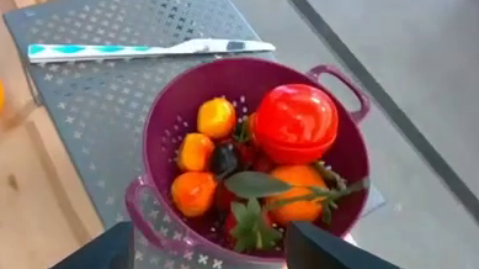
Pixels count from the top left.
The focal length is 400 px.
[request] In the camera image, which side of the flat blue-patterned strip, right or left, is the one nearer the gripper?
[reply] right
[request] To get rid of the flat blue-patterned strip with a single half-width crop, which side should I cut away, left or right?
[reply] left
